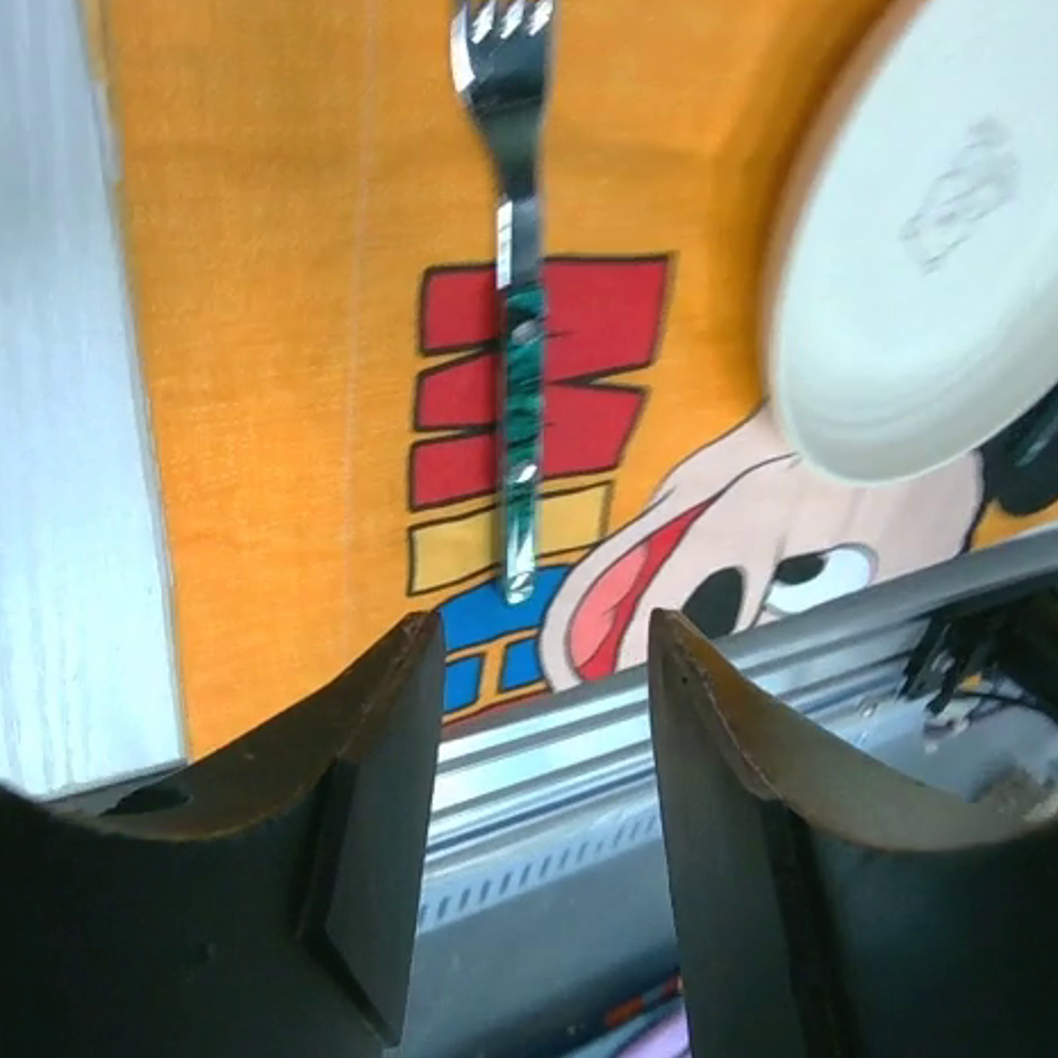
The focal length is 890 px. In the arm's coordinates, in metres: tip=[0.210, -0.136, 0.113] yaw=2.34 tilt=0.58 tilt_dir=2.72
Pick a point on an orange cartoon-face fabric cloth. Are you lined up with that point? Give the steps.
Orange cartoon-face fabric cloth: pixel (310, 217)
Spot straight below the gripper: (335, 381)
Offset right in the picture: about 0.000 m
Offset up in the picture: about 0.040 m
Picture right, in the arm's axes = (cos(yaw), sin(yaw)) = (cos(2.34), sin(2.34)) = (-0.696, 0.718)
Picture up, in the arm's axes = (-sin(yaw), cos(yaw)) = (-0.718, -0.696)
Move = offset right * picture right + offset up * picture up = 0.000 * (-0.696, 0.718) + 0.040 * (-0.718, -0.696) = (-0.029, -0.028) m
Goal = tip + move = (0.210, -0.136) + (-0.029, -0.028) = (0.181, -0.164) m
Distance to move = sqrt((-0.029)^2 + (-0.028)^2) = 0.040 m
Lined up (within 0.02 m)? 0.040 >= 0.02, so no
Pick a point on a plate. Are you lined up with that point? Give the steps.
Plate: pixel (1004, 164)
Spot straight below the gripper: (335, 381)
Offset right in the picture: about 0.237 m
Offset up in the picture: about 0.014 m
Picture right, in the arm's axes = (cos(yaw), sin(yaw)) = (cos(2.34), sin(2.34)) = (-0.696, 0.718)
Picture up, in the arm's axes = (-sin(yaw), cos(yaw)) = (-0.718, -0.696)
Move = offset right * picture right + offset up * picture up = 0.237 * (-0.696, 0.718) + 0.014 * (-0.718, -0.696) = (-0.175, 0.160) m
Goal = tip + move = (0.210, -0.136) + (-0.175, 0.160) = (0.035, 0.024) m
Distance to move = sqrt((-0.175)^2 + 0.160^2) = 0.237 m
Lined up (within 0.02 m)? 0.237 >= 0.02, so no
